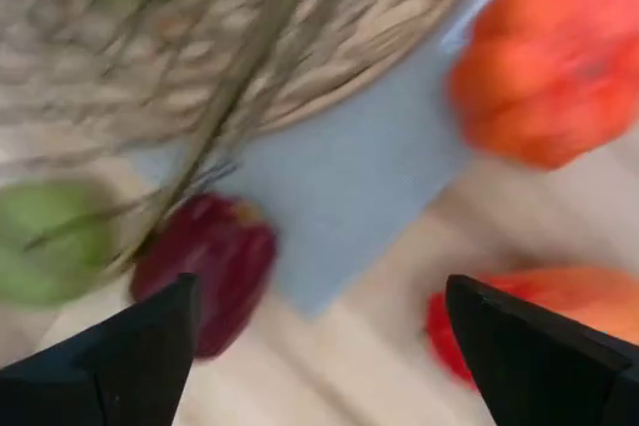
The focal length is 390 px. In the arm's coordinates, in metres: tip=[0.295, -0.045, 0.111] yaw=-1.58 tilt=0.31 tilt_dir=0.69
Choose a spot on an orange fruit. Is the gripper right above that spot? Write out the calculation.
Orange fruit: pixel (550, 79)
Spot straight below the gripper: (352, 230)
Error right in the picture ≈ 0.074 m
Error up in the picture ≈ 0.068 m
Picture right, in the arm's axes = (cos(yaw), sin(yaw)) = (cos(-1.58), sin(-1.58)) = (-0.009, -1.000)
Picture up, in the arm's axes = (-sin(yaw), cos(yaw)) = (1.000, -0.009)
Move = error right * picture right + error up * picture up = 0.074 * (-0.009, -1.000) + 0.068 * (1.000, -0.009) = (0.067, -0.075) m
Goal = tip + move = (0.295, -0.045) + (0.067, -0.075) = (0.362, -0.120) m
Distance to move = sqrt(0.067^2 + (-0.075)^2) = 0.101 m
Lined up (within 0.02 m)? 0.101 >= 0.02, so no
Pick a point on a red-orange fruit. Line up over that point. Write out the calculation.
Red-orange fruit: pixel (598, 302)
Spot straight below the gripper: (352, 230)
Error right in the picture ≈ 0.107 m
Error up in the picture ≈ -0.022 m
Picture right, in the arm's axes = (cos(yaw), sin(yaw)) = (cos(-1.58), sin(-1.58)) = (-0.009, -1.000)
Picture up, in the arm's axes = (-sin(yaw), cos(yaw)) = (1.000, -0.009)
Move = error right * picture right + error up * picture up = 0.107 * (-0.009, -1.000) + (-0.022) * (1.000, -0.009) = (-0.023, -0.107) m
Goal = tip + move = (0.295, -0.045) + (-0.023, -0.107) = (0.272, -0.152) m
Distance to move = sqrt((-0.023)^2 + (-0.107)^2) = 0.109 m
Lined up before the move (within 0.02 m)? 0.109 >= 0.02, so no
